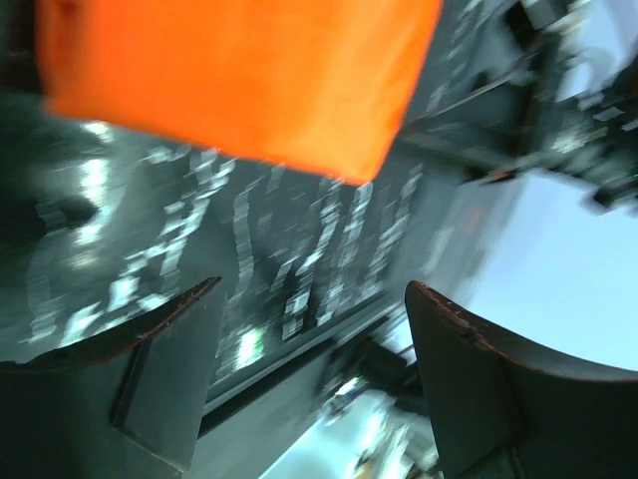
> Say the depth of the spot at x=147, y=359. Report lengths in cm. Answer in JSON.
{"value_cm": 8.4}
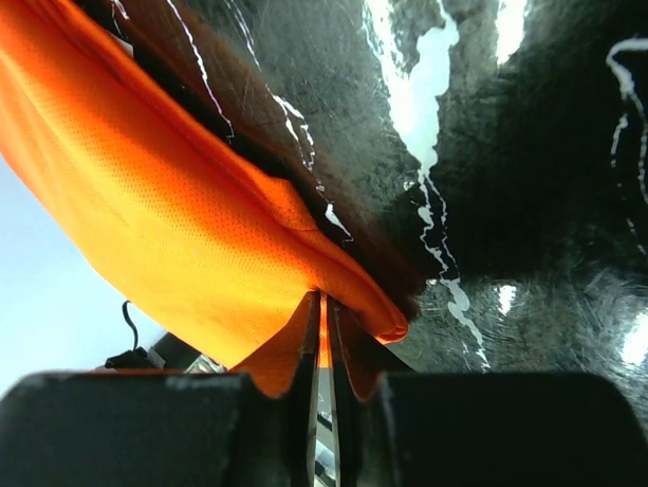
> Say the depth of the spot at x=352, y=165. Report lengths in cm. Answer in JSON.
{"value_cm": 10.1}
